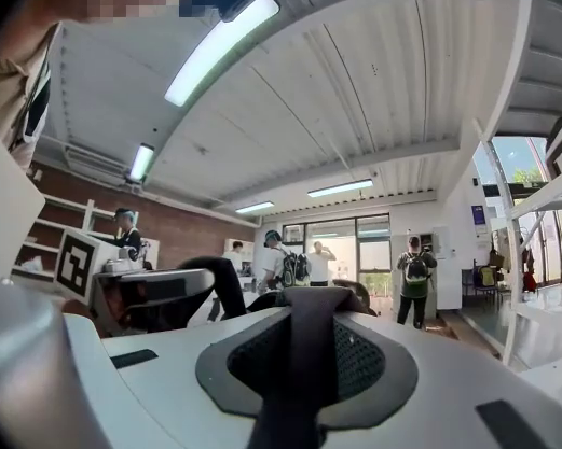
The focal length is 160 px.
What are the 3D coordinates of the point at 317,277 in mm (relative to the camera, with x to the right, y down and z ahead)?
(727, 1079, 3150)

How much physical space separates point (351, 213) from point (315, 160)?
2287 mm

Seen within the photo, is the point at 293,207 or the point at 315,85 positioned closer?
the point at 315,85

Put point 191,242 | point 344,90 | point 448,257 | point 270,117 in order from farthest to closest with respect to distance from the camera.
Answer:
point 191,242
point 448,257
point 270,117
point 344,90

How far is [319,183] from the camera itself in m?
3.39

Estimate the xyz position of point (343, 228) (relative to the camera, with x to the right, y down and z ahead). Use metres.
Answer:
(1.774, 0.116, 4.410)

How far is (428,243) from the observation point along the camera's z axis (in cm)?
244.5

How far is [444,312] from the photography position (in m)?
1.93

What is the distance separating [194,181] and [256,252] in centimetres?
301.9

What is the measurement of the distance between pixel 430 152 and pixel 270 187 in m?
2.85

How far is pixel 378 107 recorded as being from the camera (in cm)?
139.1

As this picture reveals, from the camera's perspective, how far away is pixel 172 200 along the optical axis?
12.831 feet

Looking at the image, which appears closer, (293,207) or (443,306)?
(443,306)

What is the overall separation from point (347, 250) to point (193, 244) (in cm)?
433.7

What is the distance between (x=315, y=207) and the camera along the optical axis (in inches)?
187.78

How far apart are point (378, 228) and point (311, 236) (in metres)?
2.04

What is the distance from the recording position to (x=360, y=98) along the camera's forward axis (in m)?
1.35

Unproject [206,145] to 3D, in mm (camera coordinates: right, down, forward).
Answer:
(-1194, -1226, 2410)

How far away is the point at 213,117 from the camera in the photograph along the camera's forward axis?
6.105 feet

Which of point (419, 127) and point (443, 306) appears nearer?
point (419, 127)

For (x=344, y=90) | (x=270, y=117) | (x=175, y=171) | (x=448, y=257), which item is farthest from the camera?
(x=175, y=171)

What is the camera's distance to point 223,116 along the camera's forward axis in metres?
1.84

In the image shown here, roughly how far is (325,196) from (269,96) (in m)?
2.86
